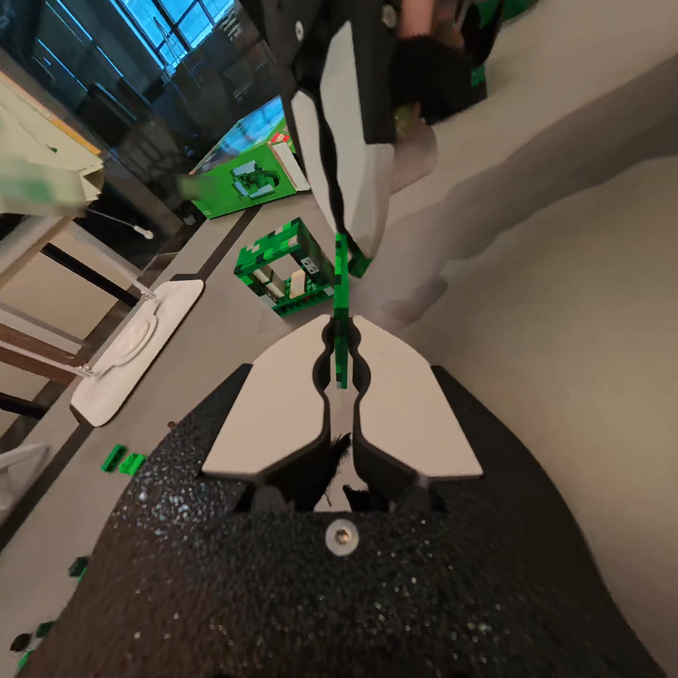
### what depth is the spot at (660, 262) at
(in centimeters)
~14.7 centimeters

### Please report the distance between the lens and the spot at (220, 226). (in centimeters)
~52.7 centimeters

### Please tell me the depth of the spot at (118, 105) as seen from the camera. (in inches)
~149.5 inches

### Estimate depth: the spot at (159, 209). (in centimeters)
~336.0 centimeters

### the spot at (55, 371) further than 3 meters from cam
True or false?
false

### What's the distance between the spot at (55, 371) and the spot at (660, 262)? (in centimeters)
~267.5 centimeters

